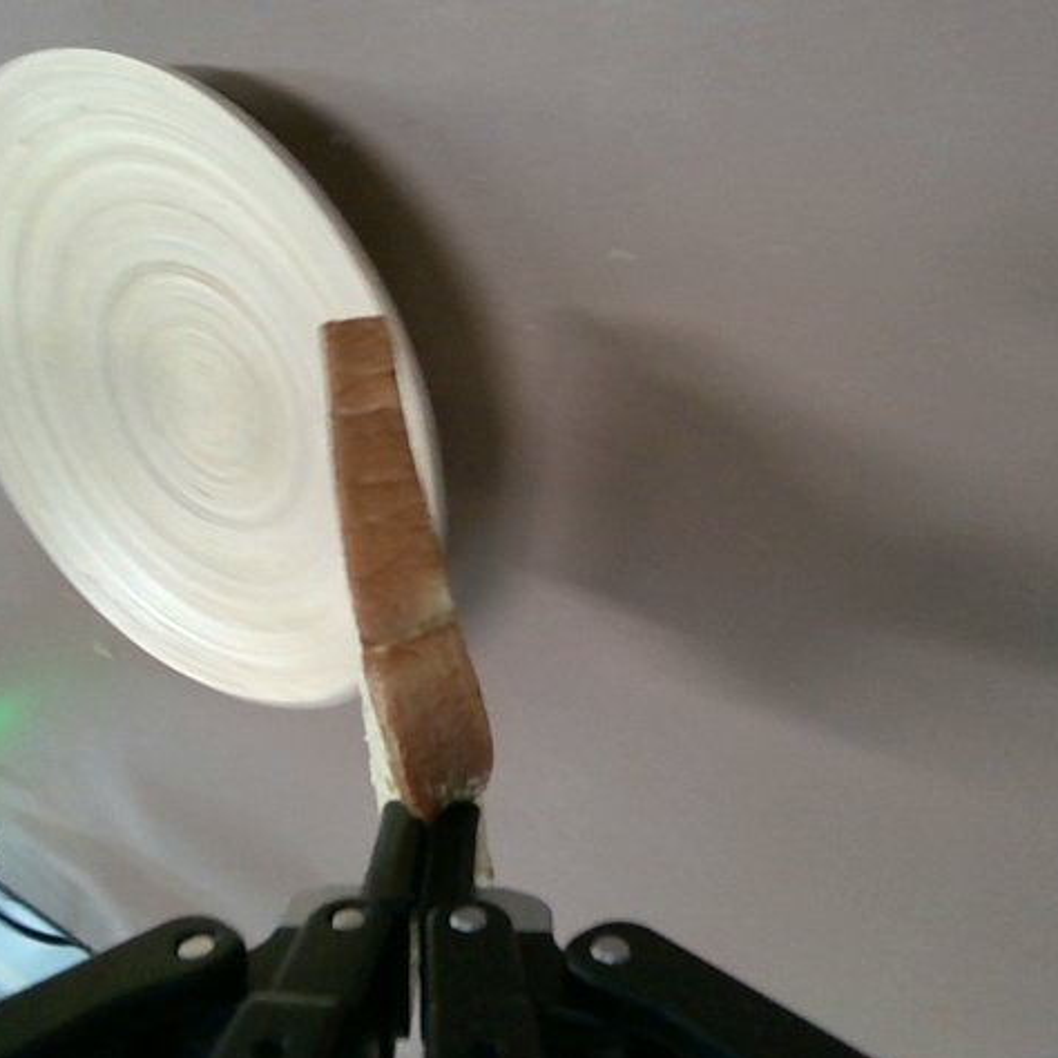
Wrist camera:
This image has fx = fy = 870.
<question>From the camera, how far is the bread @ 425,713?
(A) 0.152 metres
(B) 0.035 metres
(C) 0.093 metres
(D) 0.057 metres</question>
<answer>A</answer>
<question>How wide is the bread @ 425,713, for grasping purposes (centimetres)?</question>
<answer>1.8 centimetres</answer>
